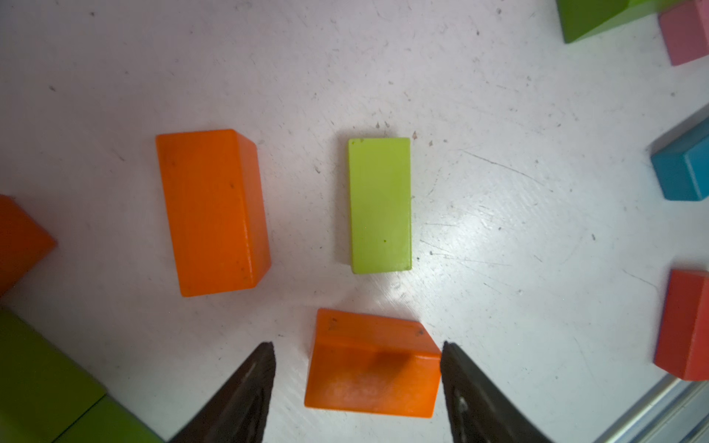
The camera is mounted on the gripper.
Am I to the right of the lime block, meaning I should slide left?
no
For the lime block, give the up-or-down offset from the gripper's boresight in the wrist image. (in cm) Spell it out.
four centimetres up
From the fingertips, how far forward (along the gripper axis) is the lime block, in cm? Spell it out.
four centimetres
